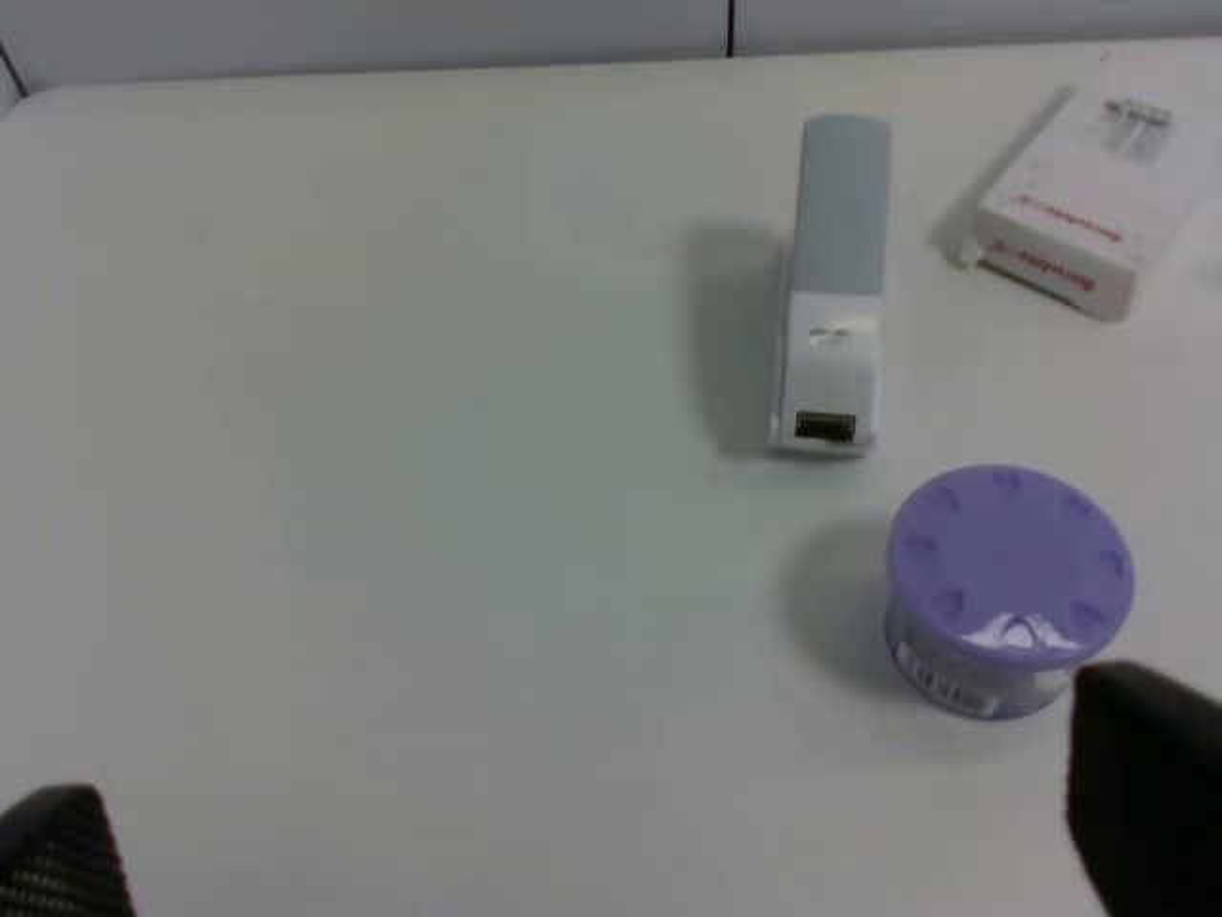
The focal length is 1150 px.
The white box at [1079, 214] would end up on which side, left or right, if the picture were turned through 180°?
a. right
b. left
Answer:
b
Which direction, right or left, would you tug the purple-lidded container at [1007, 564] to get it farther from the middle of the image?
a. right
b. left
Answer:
a
